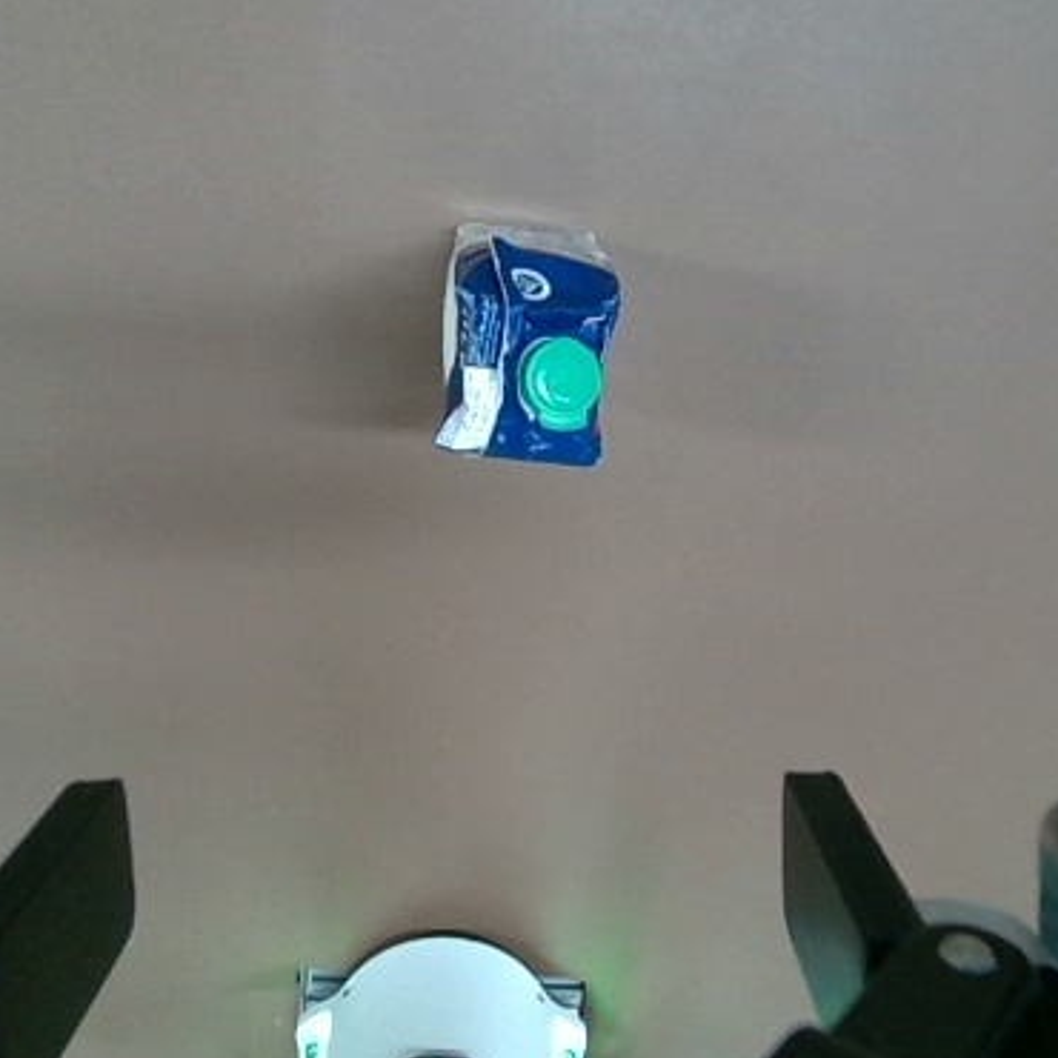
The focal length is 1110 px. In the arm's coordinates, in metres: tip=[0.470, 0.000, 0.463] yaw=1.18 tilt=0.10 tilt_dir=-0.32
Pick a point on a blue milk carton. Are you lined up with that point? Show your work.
Blue milk carton: pixel (533, 293)
Where the gripper would land: (488, 393)
Gap right in the image ~ 0.018 m
Gap up in the image ~ 0.037 m
Image right, in the arm's axes = (cos(yaw), sin(yaw)) = (cos(1.18), sin(1.18)) = (0.381, 0.925)
Image up, in the arm's axes = (-sin(yaw), cos(yaw)) = (-0.925, 0.381)
Move = gap right * image right + gap up * image up = 0.018 * (0.381, 0.925) + 0.037 * (-0.925, 0.381) = (-0.027, 0.031) m
Target = tip + move = (0.470, 0.000) + (-0.027, 0.031) = (0.443, 0.031) m
Distance to move = sqrt((-0.027)**2 + 0.031**2) = 0.041 m
Lined up (within 0.02 m)? 0.041 >= 0.02, so no
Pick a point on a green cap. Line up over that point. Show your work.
Green cap: pixel (559, 373)
Where the gripper would land: (488, 393)
Gap right in the image ~ 0.027 m
Gap up in the image ~ 0.008 m
Image right, in the arm's axes = (cos(yaw), sin(yaw)) = (cos(1.18), sin(1.18)) = (0.381, 0.925)
Image up, in the arm's axes = (-sin(yaw), cos(yaw)) = (-0.925, 0.381)
Move = gap right * image right + gap up * image up = 0.027 * (0.381, 0.925) + 0.008 * (-0.925, 0.381) = (0.003, 0.028) m
Target = tip + move = (0.470, 0.000) + (0.003, 0.028) = (0.473, 0.028) m
Distance to move = sqrt(0.003**2 + 0.028**2) = 0.028 m
Already lined up (within 0.02 m)? 0.028 >= 0.02, so no
